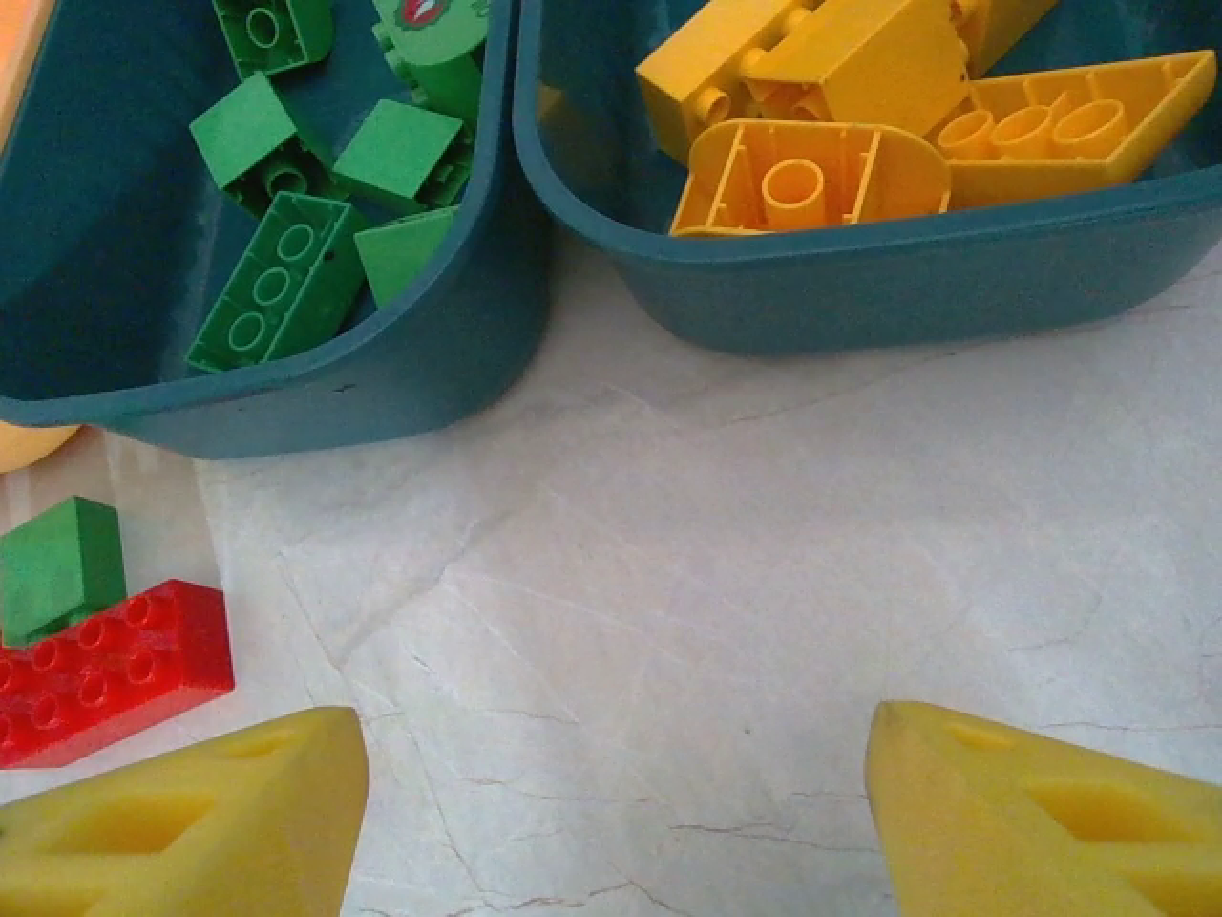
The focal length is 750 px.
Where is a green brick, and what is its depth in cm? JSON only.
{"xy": [260, 153], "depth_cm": 23.7}
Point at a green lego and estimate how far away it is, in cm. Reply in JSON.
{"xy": [62, 562], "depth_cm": 22.9}
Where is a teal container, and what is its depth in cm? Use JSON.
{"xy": [1016, 268], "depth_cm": 14.0}
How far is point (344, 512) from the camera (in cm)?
22.3
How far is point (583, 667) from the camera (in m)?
0.186
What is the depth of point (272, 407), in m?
0.182
